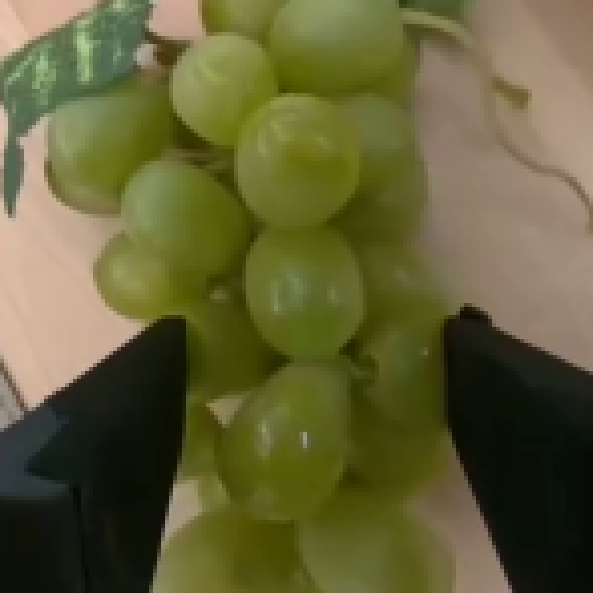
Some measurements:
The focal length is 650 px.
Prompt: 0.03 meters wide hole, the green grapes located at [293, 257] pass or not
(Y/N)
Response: Y

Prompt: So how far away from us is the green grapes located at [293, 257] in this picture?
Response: I'd estimate 0.092 meters.

